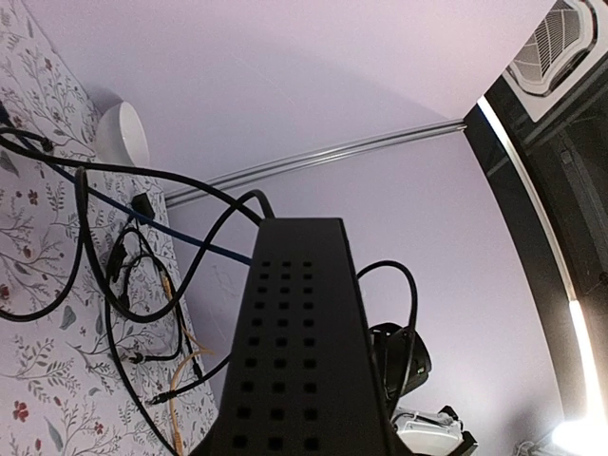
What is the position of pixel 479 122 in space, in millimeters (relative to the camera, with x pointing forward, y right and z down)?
(2301, 1465, -833)

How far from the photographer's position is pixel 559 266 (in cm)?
164.9

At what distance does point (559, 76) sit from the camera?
1.373 meters

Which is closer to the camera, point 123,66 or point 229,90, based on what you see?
point 123,66

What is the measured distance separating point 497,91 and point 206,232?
7.854ft

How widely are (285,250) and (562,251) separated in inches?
90.40

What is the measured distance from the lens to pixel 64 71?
33.9 centimetres

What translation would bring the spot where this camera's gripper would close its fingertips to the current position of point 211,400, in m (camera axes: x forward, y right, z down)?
(0.517, -0.194, 0.330)

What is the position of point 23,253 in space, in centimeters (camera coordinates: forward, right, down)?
(21.5, -24.8, 2.7)

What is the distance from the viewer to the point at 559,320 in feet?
5.809

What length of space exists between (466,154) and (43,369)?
112.2cm

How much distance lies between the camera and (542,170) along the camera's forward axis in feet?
6.417

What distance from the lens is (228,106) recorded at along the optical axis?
588 millimetres

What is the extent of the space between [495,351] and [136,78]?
105.0 cm

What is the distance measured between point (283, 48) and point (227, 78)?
0.109m

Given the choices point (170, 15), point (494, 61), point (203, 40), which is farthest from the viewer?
point (494, 61)

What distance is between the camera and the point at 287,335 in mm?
61

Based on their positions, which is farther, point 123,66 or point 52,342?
point 123,66

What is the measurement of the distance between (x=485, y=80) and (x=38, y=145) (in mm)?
967

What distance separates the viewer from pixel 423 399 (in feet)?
2.313

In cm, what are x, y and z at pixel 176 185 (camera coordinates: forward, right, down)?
(79.4, -32.3, -9.8)

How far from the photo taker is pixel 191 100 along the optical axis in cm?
53.2

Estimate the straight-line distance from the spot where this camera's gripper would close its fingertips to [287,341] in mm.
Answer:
44

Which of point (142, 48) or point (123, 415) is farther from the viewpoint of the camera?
point (142, 48)

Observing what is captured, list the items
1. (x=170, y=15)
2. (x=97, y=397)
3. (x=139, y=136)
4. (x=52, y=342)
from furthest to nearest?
(x=139, y=136) > (x=170, y=15) > (x=97, y=397) > (x=52, y=342)

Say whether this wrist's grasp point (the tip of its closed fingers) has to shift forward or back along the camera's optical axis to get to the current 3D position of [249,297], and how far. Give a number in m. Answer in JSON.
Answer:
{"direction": "back", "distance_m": 0.023}

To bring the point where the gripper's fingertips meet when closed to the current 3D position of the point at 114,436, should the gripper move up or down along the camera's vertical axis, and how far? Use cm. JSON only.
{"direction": "down", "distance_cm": 17.0}
